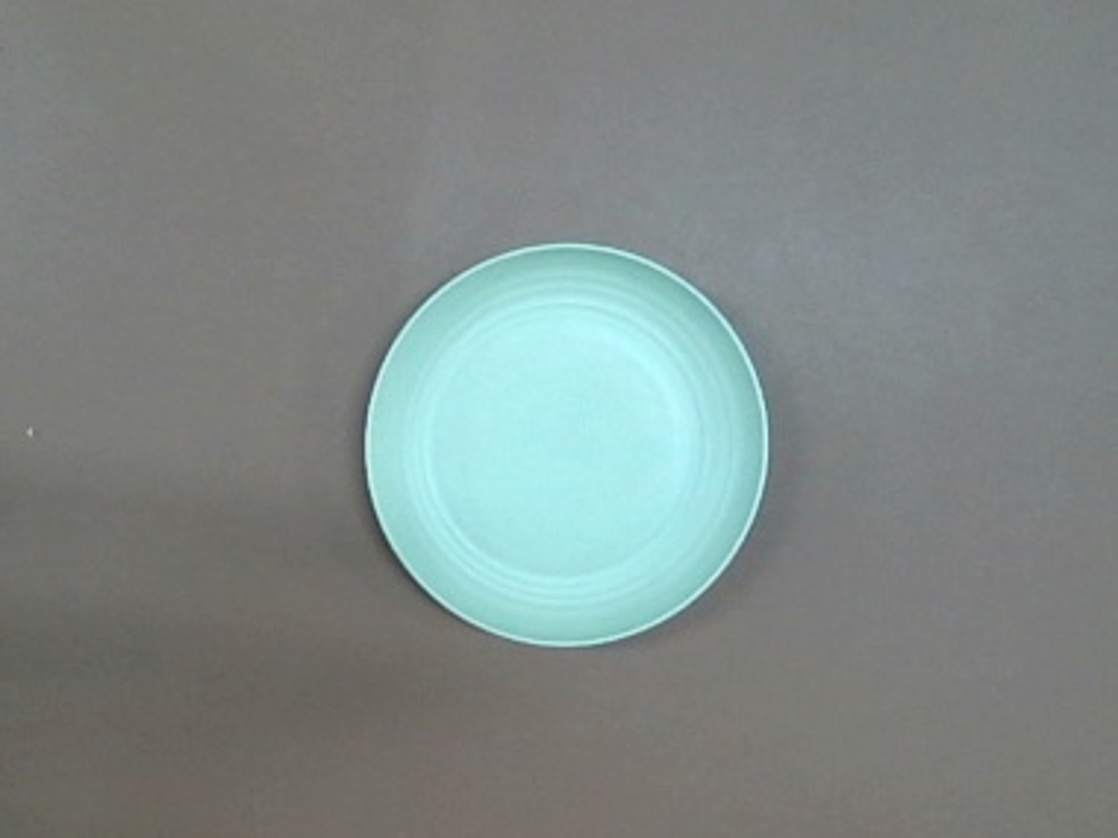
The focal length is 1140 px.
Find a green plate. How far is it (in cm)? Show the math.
Location: (566, 448)
Edge pixels: (363, 446), (769, 446)
Apparent size = 769 - 363 = 406 px
Physical size ≈ 22.6 cm
Distance = focal length * physical size / apparent size = 1140 * 22.6 / 406 = 63.5 cm
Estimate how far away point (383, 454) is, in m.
0.643
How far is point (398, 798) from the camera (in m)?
0.691
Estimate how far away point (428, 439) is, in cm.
64.8
